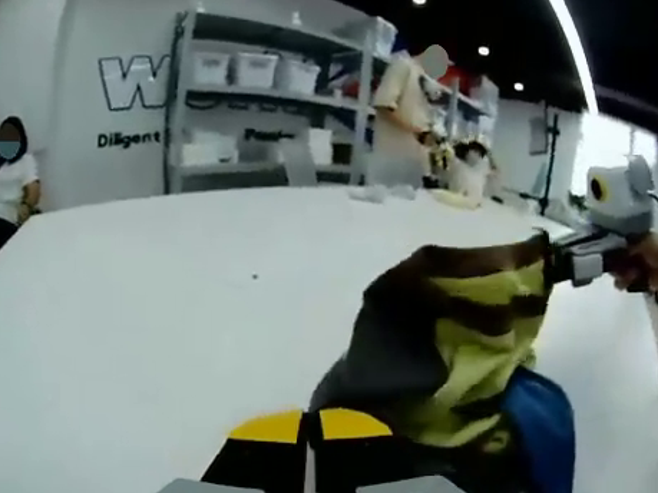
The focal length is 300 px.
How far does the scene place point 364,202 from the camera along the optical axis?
977 millimetres

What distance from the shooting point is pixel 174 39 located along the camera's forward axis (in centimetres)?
182.1

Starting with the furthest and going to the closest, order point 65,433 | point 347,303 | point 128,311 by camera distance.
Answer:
point 347,303, point 128,311, point 65,433

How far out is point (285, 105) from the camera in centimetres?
267.9

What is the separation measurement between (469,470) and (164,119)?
8.655 ft

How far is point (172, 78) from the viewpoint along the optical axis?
1.940 meters

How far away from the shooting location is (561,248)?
238mm

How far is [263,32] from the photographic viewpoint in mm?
1916

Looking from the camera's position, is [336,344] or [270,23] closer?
[336,344]

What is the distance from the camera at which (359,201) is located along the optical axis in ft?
3.240

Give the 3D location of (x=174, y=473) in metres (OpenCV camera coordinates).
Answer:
(-0.096, 0.143, 0.134)

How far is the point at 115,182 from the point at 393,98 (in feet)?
6.800

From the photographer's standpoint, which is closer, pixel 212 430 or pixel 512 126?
pixel 212 430

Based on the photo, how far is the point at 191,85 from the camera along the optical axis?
1.563 metres

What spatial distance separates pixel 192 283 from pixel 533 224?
145.2cm

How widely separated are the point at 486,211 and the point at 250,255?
1.171 metres

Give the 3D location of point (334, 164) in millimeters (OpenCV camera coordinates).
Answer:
(58, -743, 2684)

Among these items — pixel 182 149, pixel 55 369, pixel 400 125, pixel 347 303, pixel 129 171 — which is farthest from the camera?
pixel 129 171

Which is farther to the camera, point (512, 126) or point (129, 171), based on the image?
point (512, 126)

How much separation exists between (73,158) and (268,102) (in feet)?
5.781

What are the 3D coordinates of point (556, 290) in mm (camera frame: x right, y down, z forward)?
(479, 79, 501)

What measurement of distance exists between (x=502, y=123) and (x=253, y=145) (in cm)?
468.4

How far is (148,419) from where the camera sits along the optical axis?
16.8 cm
